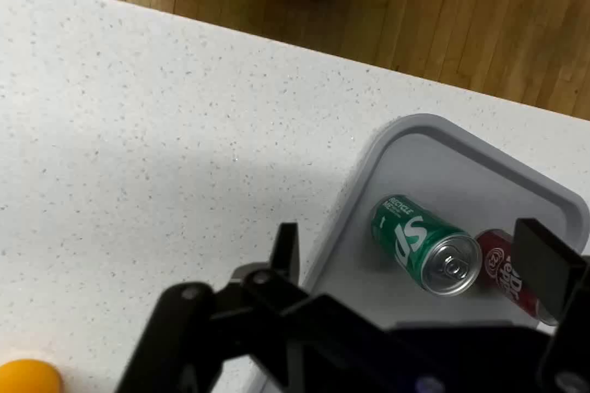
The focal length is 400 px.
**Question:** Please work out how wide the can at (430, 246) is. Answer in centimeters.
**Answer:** 5.1

